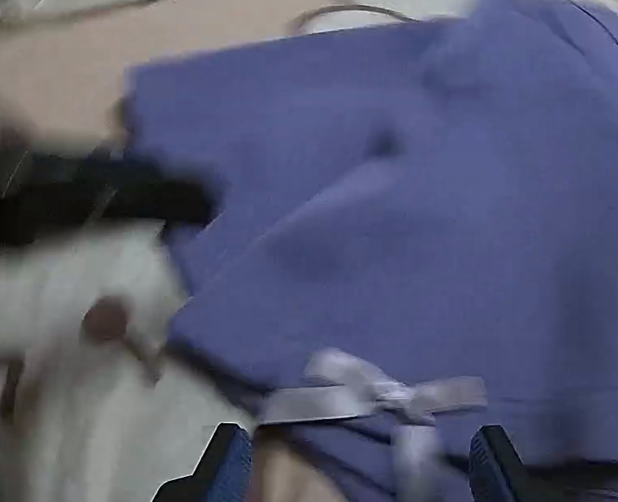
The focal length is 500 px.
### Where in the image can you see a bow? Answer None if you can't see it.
(399, 400)

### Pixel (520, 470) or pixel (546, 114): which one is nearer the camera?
Pixel (520, 470)

